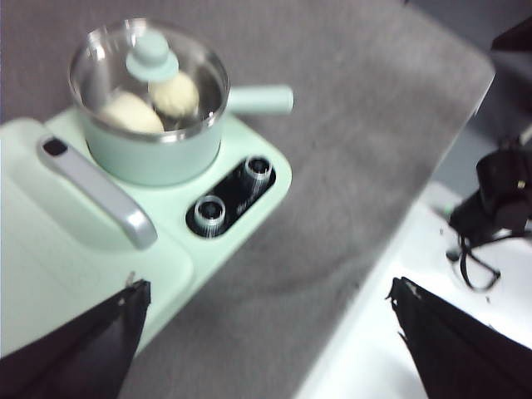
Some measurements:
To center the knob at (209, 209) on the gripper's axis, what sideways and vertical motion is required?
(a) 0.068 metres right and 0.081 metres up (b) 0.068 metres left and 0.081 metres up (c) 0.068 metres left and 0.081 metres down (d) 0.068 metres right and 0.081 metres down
c
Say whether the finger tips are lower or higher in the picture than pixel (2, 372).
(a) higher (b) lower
a
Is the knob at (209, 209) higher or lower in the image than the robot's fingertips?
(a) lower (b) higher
b
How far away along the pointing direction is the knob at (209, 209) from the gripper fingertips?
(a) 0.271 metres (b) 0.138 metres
a
